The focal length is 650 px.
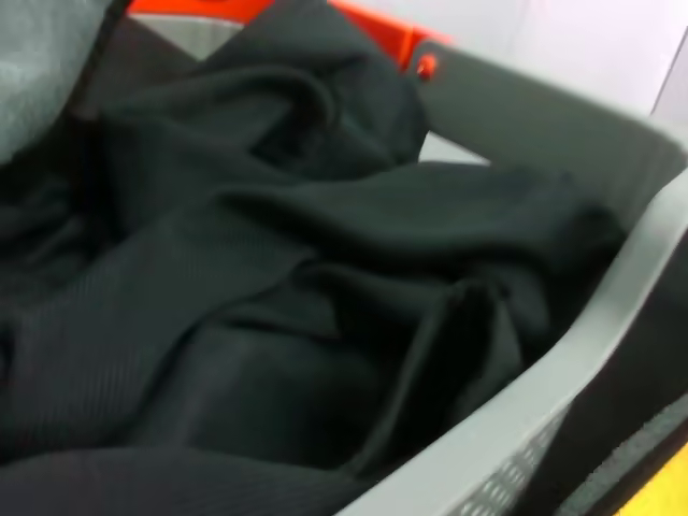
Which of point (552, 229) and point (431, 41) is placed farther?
point (431, 41)

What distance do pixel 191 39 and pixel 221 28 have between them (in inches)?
0.64

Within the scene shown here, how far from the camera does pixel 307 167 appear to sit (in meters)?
0.228

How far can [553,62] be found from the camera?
0.590 meters

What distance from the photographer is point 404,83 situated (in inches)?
10.38

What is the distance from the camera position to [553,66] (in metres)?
0.589

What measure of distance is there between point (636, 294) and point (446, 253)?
5.0 cm

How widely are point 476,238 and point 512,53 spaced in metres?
0.442

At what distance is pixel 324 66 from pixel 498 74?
70 mm

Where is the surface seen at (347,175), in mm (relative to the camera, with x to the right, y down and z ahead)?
(4, -30, 230)

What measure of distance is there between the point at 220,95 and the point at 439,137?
0.102 metres

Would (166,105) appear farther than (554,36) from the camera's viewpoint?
No

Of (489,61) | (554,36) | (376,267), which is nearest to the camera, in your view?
(376,267)

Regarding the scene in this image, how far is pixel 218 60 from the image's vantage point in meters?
0.238

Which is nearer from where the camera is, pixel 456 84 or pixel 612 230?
pixel 612 230

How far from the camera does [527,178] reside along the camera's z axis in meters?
0.214

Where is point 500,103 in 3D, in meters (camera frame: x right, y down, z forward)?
(0.064, -0.062, 0.259)

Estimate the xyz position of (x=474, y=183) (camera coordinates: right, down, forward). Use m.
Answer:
(0.045, -0.026, 0.216)

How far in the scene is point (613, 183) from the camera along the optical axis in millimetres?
227

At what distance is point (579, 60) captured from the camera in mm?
593

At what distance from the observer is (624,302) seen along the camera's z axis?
0.145 m

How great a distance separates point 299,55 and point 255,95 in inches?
0.89

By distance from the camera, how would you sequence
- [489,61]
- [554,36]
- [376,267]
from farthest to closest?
[554,36] > [489,61] > [376,267]
